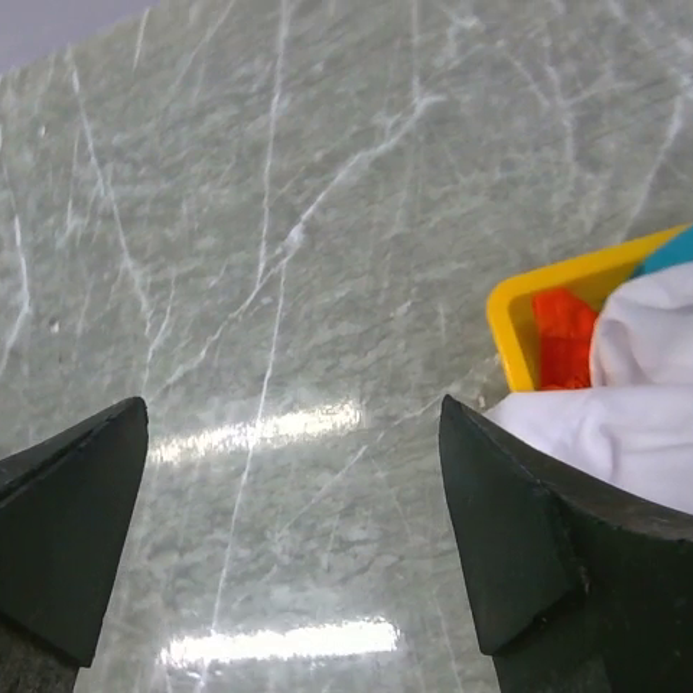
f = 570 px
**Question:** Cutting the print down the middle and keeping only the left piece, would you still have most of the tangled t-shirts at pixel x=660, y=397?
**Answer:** No.

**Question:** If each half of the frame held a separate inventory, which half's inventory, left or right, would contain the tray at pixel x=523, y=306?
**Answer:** Right.

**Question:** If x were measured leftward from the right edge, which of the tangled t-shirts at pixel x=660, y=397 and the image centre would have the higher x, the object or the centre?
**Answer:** The centre.

